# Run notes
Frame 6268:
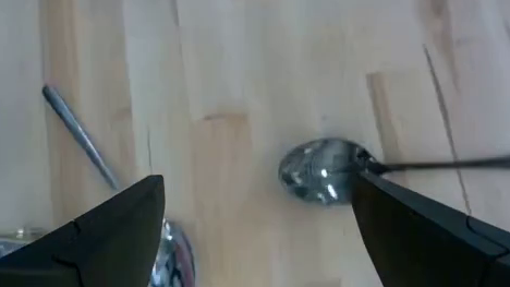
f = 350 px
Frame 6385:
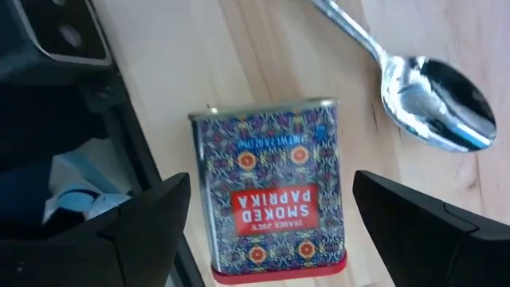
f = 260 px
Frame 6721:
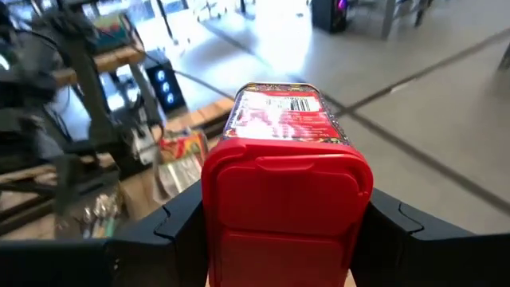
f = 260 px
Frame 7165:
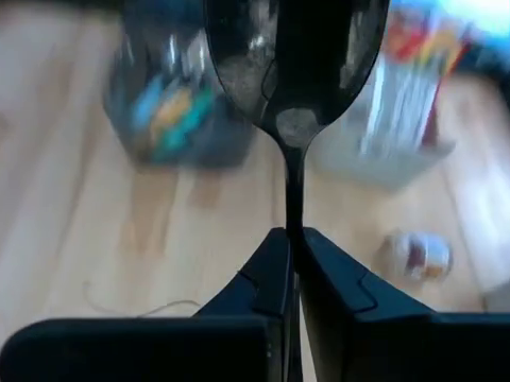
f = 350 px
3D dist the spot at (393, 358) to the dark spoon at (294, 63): 7.1 cm.
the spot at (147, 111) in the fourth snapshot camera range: 35.0 cm.
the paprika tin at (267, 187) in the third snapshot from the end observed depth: 11.1 cm.
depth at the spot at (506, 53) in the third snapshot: 222.2 cm.
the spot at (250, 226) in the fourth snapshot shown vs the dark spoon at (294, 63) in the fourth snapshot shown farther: The spot at (250, 226) in the fourth snapshot shown.
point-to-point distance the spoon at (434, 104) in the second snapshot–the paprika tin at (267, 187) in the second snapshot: 9.7 cm.
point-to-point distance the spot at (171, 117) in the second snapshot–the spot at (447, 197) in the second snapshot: 17.4 cm.
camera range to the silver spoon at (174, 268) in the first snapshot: 23.4 cm.
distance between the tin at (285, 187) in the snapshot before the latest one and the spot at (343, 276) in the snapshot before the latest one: 3.9 cm.
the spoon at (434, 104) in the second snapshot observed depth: 13.1 cm.
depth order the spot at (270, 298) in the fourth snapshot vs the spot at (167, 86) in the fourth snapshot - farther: The spot at (167, 86) in the fourth snapshot.
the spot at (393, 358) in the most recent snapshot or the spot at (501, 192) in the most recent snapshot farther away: The spot at (501, 192) in the most recent snapshot.
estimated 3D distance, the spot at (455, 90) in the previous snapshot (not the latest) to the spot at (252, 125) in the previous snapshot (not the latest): 269.1 cm.
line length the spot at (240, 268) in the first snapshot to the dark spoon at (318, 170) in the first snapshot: 8.8 cm.
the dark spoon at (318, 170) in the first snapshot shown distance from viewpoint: 22.8 cm.
